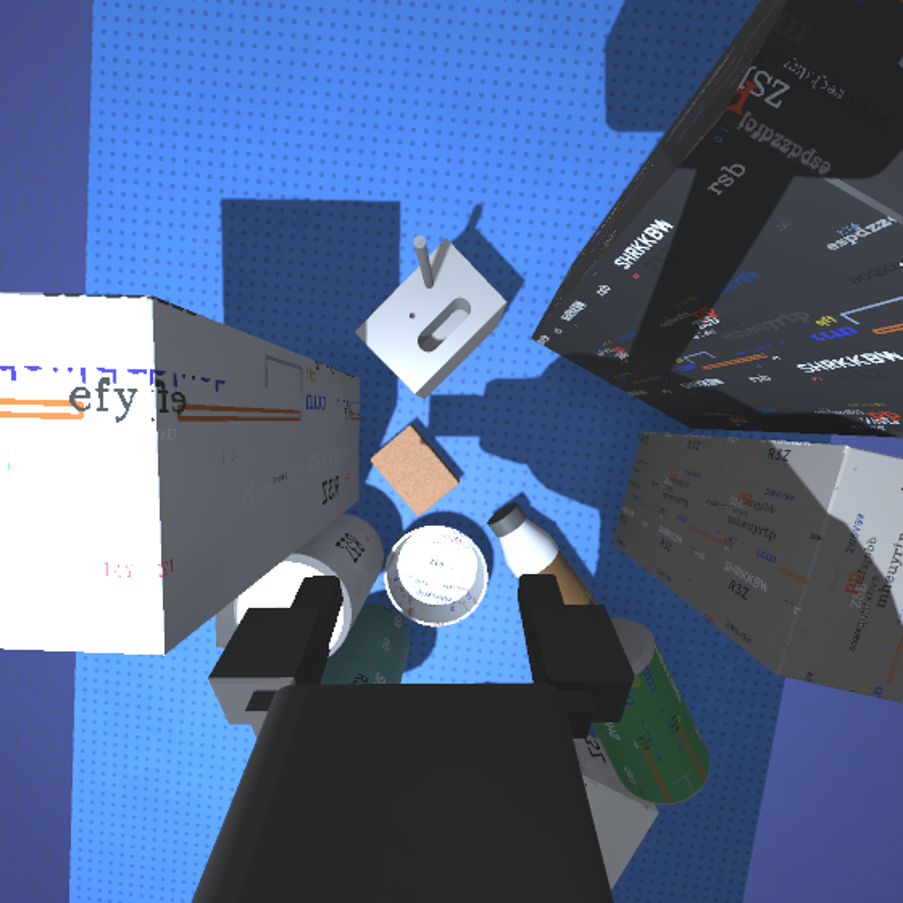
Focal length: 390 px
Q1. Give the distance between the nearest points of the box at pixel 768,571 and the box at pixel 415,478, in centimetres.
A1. 14

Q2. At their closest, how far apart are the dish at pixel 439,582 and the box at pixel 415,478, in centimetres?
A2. 1

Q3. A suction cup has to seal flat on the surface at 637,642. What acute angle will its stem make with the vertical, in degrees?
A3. 89

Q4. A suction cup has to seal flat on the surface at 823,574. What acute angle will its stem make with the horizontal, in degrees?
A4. 90

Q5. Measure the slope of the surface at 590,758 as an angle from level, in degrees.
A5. 90

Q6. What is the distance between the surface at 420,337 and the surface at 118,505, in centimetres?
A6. 20

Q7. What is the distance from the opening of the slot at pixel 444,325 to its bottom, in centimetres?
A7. 3

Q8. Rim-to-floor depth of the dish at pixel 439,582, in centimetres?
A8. 2

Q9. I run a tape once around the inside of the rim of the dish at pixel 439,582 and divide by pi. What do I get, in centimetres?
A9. 8

